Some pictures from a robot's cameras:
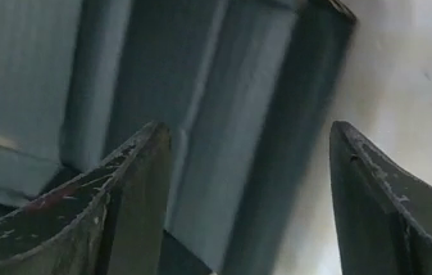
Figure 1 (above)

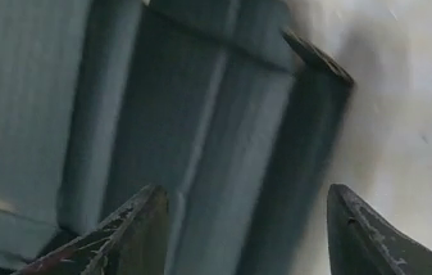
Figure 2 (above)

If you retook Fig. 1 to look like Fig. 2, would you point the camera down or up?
up

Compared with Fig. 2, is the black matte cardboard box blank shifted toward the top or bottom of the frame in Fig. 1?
top

